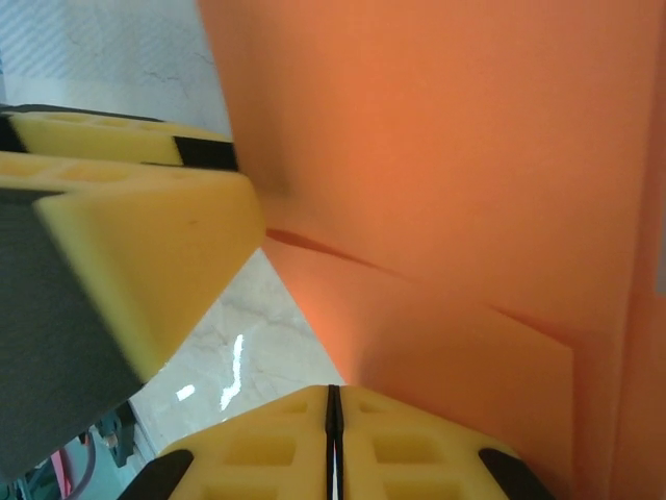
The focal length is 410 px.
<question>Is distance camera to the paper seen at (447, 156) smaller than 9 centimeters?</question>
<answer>Yes</answer>
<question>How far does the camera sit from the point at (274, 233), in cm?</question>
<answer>11.6</answer>
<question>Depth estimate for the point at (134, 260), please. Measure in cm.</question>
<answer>6.5</answer>
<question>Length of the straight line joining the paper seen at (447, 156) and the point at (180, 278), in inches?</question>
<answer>2.1</answer>
